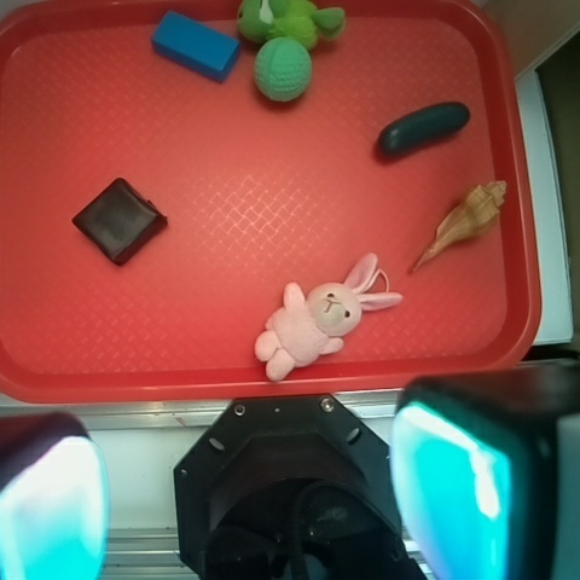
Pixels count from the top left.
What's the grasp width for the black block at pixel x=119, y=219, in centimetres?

4.3 centimetres

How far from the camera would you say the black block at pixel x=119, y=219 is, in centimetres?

26.0 centimetres

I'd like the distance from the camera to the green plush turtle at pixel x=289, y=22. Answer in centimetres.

26.2 centimetres

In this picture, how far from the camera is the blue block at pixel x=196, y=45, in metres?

0.281 metres

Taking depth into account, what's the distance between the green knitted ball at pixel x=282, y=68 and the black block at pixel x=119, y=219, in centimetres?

14.6 centimetres

